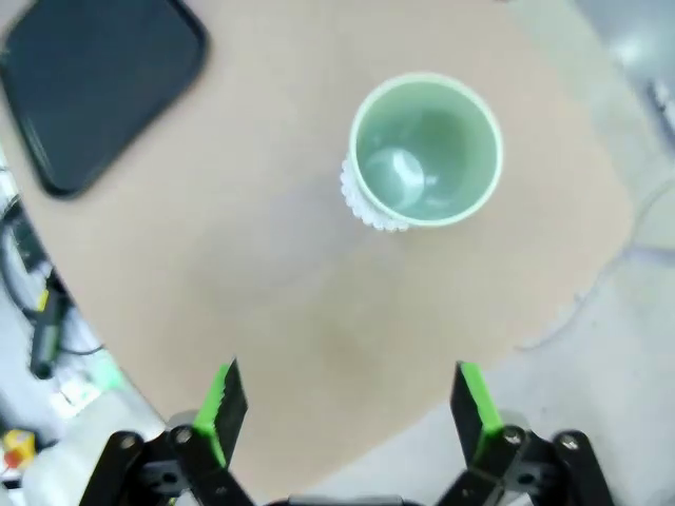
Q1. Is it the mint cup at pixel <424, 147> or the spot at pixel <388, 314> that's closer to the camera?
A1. The mint cup at pixel <424, 147>

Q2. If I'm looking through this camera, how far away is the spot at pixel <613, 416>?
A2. 134.4 centimetres

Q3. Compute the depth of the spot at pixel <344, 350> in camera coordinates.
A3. 37.9 centimetres

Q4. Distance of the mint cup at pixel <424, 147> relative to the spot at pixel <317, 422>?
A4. 29.9 centimetres

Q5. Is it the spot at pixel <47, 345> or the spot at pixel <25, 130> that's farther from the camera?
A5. The spot at pixel <47, 345>

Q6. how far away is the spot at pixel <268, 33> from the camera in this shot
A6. 34.4 centimetres

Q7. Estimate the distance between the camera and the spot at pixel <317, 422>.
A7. 39.0 centimetres

